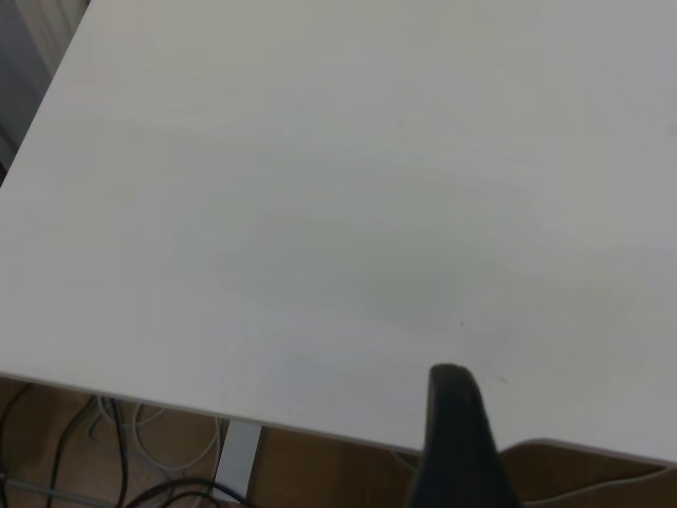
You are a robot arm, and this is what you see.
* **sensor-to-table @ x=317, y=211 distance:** 20.6 inches.
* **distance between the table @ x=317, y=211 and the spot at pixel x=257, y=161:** 2.8 inches.
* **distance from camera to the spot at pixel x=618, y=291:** 19.8 inches.
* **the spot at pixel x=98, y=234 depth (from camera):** 20.0 inches.
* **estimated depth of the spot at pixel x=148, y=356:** 18.3 inches.
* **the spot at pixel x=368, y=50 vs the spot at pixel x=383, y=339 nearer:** The spot at pixel x=383, y=339.
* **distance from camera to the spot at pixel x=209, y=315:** 18.9 inches.
